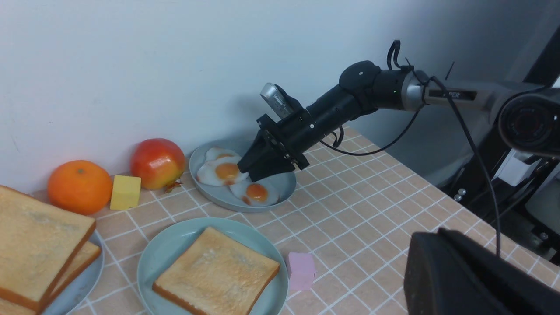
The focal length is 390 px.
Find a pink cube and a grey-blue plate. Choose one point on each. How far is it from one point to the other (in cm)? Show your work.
Pink cube: at (300, 264), depth: about 52.1 cm
Grey-blue plate: at (173, 239), depth: about 53.4 cm
Gap across the image: about 17.2 cm
Depth gap = 53.4 - 52.1 = 1.3 cm
Total distance = sqrt(gap across the image^2 + depth gap^2) = sqrt(17.2^2 + 1.3^2) = 17.2 cm
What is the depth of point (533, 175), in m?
0.932
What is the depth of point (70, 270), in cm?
43.0
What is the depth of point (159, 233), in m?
0.519
